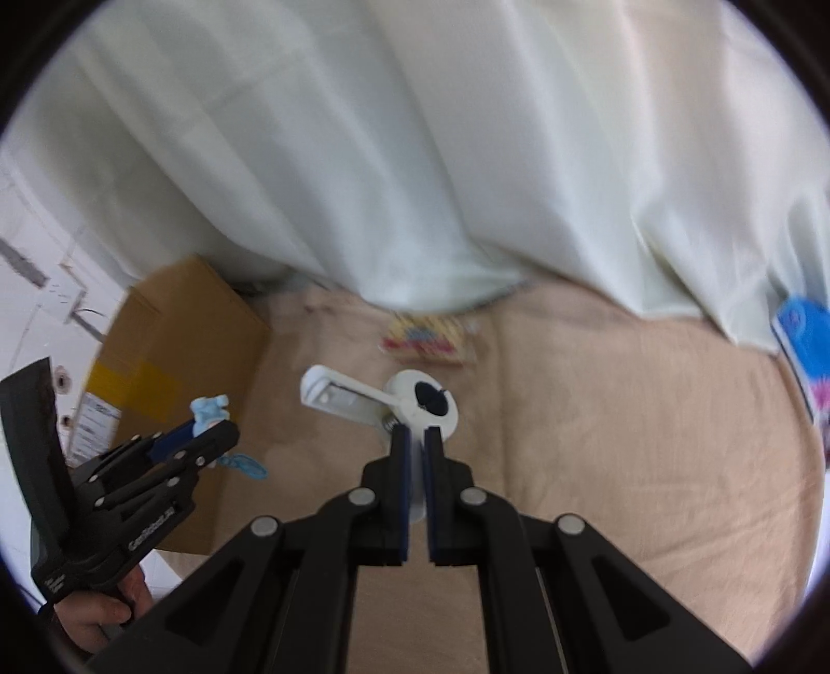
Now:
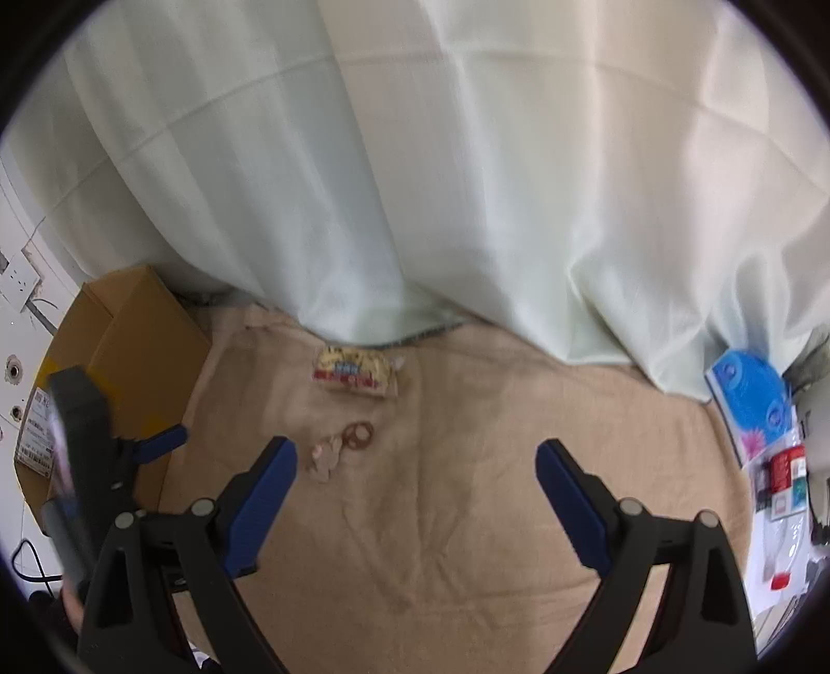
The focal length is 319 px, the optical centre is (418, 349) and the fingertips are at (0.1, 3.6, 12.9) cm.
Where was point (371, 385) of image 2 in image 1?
[448, 351]
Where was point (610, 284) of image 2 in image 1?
[675, 230]
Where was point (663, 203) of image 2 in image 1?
[715, 141]
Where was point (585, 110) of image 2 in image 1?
[627, 54]
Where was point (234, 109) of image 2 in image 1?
[275, 86]
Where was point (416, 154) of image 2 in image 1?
[476, 105]
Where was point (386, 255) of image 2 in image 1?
[448, 217]
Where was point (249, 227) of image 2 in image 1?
[303, 202]
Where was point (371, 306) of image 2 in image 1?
[436, 273]
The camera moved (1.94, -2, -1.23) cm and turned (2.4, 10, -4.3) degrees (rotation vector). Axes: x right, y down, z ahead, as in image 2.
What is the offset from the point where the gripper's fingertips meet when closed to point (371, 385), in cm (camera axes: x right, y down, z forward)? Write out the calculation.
In image 1: (448, 351)
Lens distortion: small
Corrected for the turn = (448, 351) rotated by (-2.4, -10, 4.3) degrees = (391, 365)
Shift in x = 391 - 371 = 20 px
Pixels from centre = 391 - 418 = -27 px
Depth = (focal length * move right - pixels from centre * move ahead) / shift = (319 * 1.94 - (-27) * (-1.23)) / 20 = (618.86 - 33.21) / 20 = 585.65 / 20 = 29.3 cm
Right of the camera = (x - centre x) * depth / focal length = (371 - 418) * 29.3 / 319 = -4.3 cm
Down from the camera = (y - centre y) * depth / focal length = (385 - 349) * 29.3 / 319 = 3.3 cm
Offset = (right, down, depth) - fingertips = (-4.3, 3.3, 29.3) - (0.1, 3.6, 12.9) = (-4.4, -0.3, 16.4) cm
Would the fingertips close on that exact spot? no
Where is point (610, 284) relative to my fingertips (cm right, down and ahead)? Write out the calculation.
In image 1: (675, 230)
Lens distortion: too large to triangulate
Depth: about 25.2 cm
Right of the camera: about 17.7 cm
Down from the camera: about -6.0 cm
Offset = (right, down, depth) - fingertips = (17.7, -6.0, 25.2) - (0.1, 3.6, 12.9) = (17.6, -9.6, 12.3) cm
Would the fingertips close on that exact spot? no
